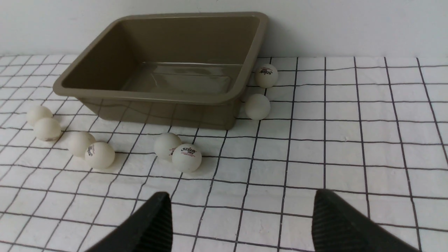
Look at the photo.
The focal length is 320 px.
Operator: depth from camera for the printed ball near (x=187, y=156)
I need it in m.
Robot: ~0.419 meters.
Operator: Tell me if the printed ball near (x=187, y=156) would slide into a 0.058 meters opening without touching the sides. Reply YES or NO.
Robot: YES.
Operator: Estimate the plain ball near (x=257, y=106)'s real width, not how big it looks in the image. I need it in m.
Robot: ~0.039 meters.
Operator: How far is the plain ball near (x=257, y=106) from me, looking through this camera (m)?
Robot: ~0.476 meters.
